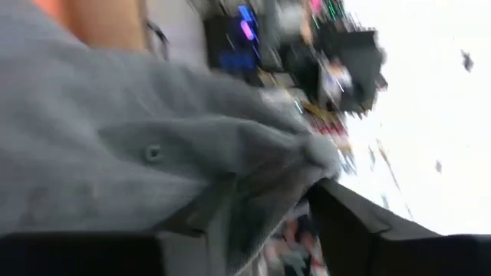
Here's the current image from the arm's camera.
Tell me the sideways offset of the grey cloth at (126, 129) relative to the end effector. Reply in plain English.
Should be 62 mm to the left.

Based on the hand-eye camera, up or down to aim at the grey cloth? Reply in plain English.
Direction: up.

